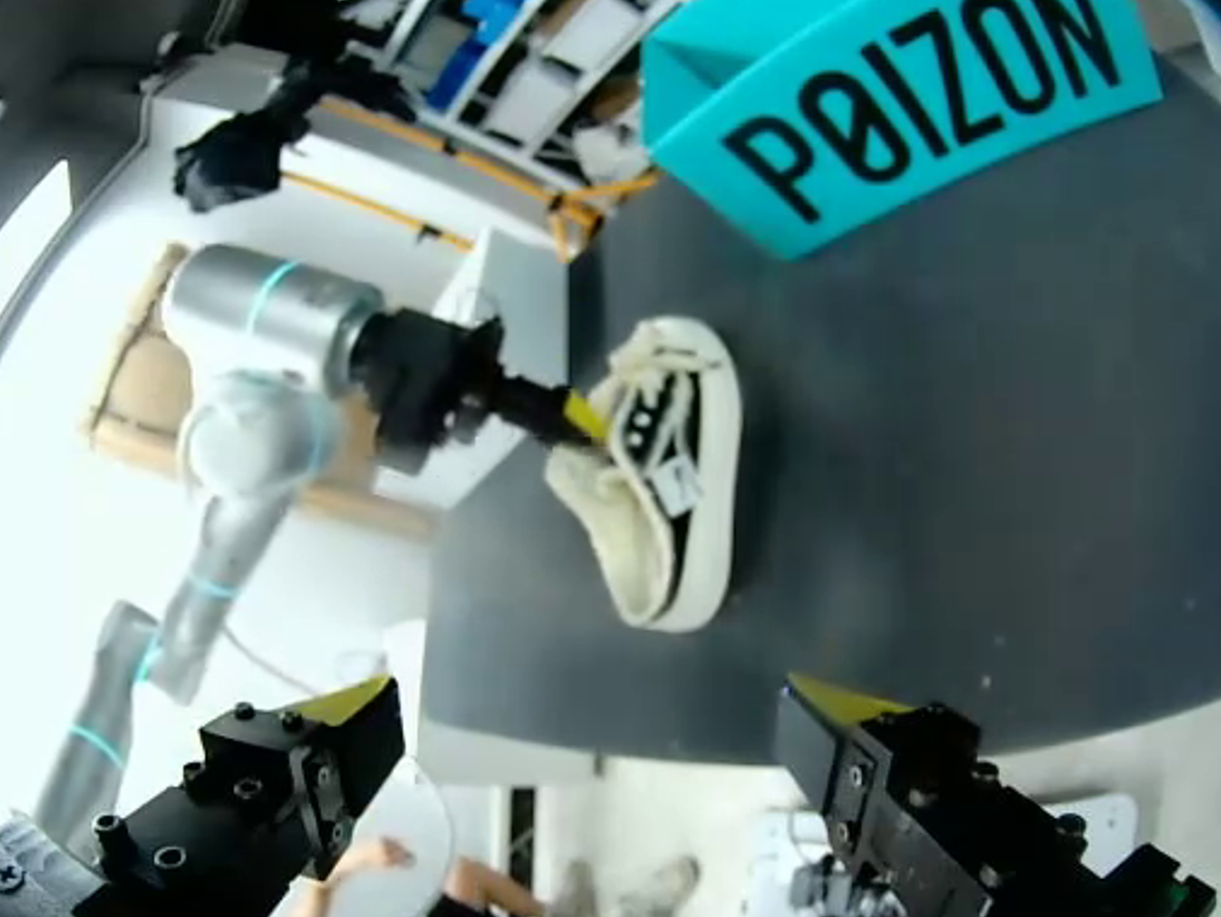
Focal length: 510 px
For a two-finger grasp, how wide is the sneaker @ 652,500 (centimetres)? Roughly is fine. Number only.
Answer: 14
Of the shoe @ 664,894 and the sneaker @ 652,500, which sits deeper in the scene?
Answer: shoe
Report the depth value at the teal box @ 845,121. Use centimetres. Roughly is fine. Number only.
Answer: 23
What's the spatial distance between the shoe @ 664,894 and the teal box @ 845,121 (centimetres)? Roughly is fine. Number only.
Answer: 150
